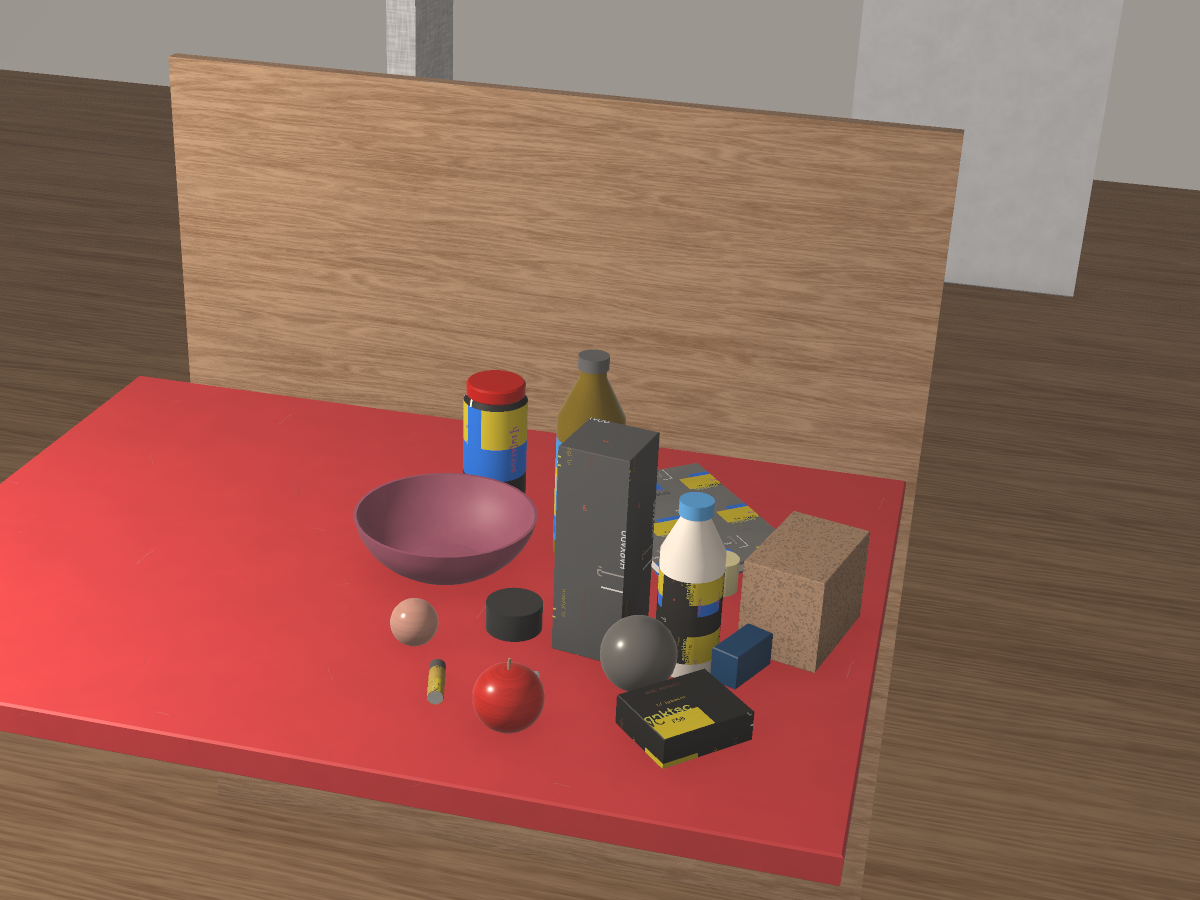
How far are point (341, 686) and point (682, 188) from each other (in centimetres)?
77.2

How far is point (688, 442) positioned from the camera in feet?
6.766

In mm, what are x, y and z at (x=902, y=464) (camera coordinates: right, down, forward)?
(361, 17, 2008)

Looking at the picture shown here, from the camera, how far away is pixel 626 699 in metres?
1.387

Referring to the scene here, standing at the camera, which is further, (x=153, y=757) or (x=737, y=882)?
(x=737, y=882)

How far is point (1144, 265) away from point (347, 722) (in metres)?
4.034

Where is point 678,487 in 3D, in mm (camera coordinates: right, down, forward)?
(84, 40, 1789)

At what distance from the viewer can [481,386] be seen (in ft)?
5.476

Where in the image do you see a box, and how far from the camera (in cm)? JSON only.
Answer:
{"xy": [602, 532], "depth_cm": 143.8}

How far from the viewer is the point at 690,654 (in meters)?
1.461

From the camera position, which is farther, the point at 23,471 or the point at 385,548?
the point at 23,471

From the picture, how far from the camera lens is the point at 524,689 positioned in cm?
136.2

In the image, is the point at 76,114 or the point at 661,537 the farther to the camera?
the point at 76,114

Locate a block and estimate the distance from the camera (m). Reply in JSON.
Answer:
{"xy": [741, 656], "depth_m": 1.449}

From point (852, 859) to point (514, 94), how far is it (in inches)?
43.44

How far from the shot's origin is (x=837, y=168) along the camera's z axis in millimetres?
1881

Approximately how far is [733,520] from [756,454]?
0.333m

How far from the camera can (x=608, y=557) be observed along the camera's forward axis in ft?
4.742

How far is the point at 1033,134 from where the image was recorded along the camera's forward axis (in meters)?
4.481
